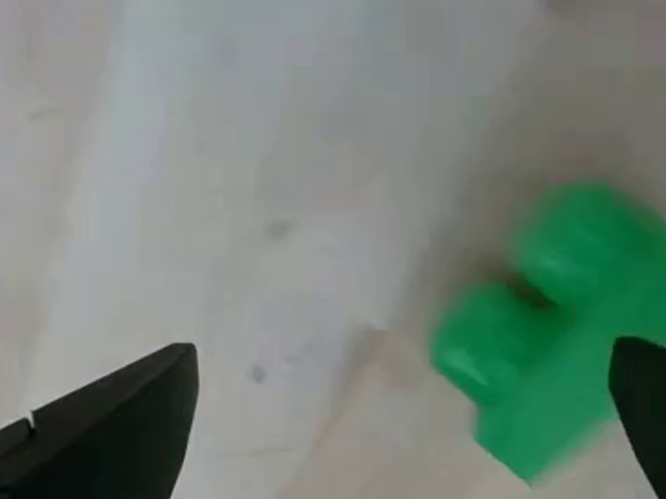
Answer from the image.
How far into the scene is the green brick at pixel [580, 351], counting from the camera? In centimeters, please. That's 13.0 cm.
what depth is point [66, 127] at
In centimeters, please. Somewhere near 15.8 cm.
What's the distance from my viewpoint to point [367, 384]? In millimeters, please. 174 mm or so.
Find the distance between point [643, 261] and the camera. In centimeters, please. Around 12.5 cm.
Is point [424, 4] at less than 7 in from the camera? yep
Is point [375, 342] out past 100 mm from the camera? yep
